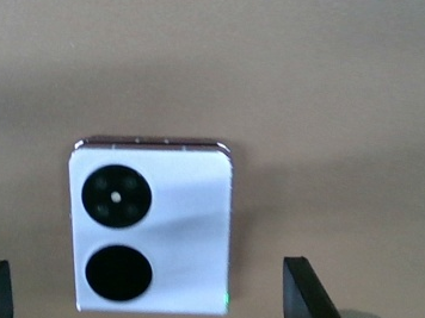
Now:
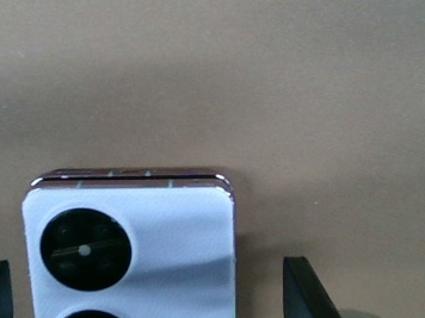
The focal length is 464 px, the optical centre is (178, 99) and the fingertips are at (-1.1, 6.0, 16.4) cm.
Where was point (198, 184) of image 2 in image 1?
[205, 149]
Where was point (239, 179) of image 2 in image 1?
[237, 149]
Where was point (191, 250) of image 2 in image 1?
[197, 201]
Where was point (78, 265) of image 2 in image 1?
[110, 208]
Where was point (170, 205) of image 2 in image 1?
[183, 165]
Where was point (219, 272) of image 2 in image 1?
[217, 220]
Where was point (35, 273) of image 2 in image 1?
[76, 214]
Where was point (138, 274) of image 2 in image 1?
[155, 218]
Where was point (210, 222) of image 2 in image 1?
[213, 179]
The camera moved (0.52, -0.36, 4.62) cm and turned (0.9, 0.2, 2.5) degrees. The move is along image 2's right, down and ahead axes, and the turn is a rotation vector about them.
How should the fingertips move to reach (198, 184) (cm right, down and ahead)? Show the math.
Match in image 1: (205, 149)
Lens distortion: small
With the camera's turn undone = (205, 149) rotated by (-0.9, -0.2, -2.5) degrees = (206, 155)
Disparity in y = 155 - 184 = -29 px
Pixels from centre = 155 - 99 = 56 px
Depth = (focal length * move down - pixels from centre * move ahead) / disparity = (464 * (-0.36) - 56 * 4.62) / (-29) = (-167.04 - 258.72) / (-29) = -425.76 / (-29) = 14.7 cm
Right of the camera = (x - centre x) * depth / focal length = (198 - 178) * 14.7 / 464 = 0.6 cm
Down from the camera = (y - centre y) * depth / focal length = (184 - 99) * 14.7 / 464 = 2.7 cm
From the fingertips = (right, down, depth) - fingertips = (0.6, 2.7, 14.7) - (-1.1, 6.0, 16.4) = (1.7, -3.3, -1.7) cm
Between the fingers? no
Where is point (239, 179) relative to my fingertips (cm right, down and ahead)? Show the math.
Match in image 1: (237, 149)
Lens distortion: small
With the camera's turn undone = (237, 149) rotated by (-0.9, -0.2, -2.5) degrees = (238, 154)
Disparity in y = 154 - 179 = -25 px
Pixels from centre = 154 - 99 = 55 px
Depth = (focal length * move down - pixels from centre * move ahead) / disparity = (464 * (-0.36) - 55 * 4.62) / (-25) = (-167.04 - 254.1) / (-25) = -421.14 / (-25) = 16.8 cm
Right of the camera = (x - centre x) * depth / focal length = (239 - 178) * 16.8 / 464 = 2.2 cm
Down from the camera = (y - centre y) * depth / focal length = (179 - 99) * 16.8 / 464 = 2.9 cm
From the fingertips = (right, down, depth) - fingertips = (2.2, 2.9, 16.8) - (-1.1, 6.0, 16.4) = (3.3, -3.1, 0.4) cm
Between the fingers? no
